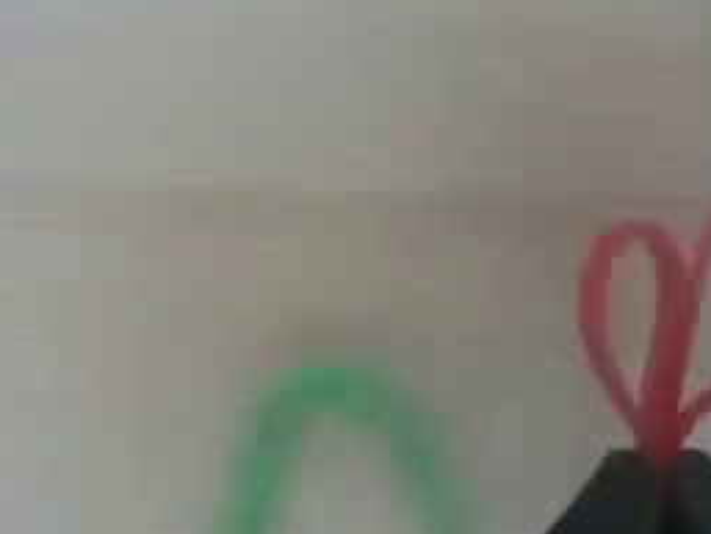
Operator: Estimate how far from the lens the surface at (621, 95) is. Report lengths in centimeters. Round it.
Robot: Around 11 centimeters.
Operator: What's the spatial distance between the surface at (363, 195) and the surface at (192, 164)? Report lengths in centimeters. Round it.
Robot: Around 2 centimeters.
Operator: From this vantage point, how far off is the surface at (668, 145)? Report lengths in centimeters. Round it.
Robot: Around 11 centimeters.
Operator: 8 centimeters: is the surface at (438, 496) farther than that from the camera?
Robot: Yes.
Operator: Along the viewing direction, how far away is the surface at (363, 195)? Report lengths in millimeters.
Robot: Around 118 millimeters.
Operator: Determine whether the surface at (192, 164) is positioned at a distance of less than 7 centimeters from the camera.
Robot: No.
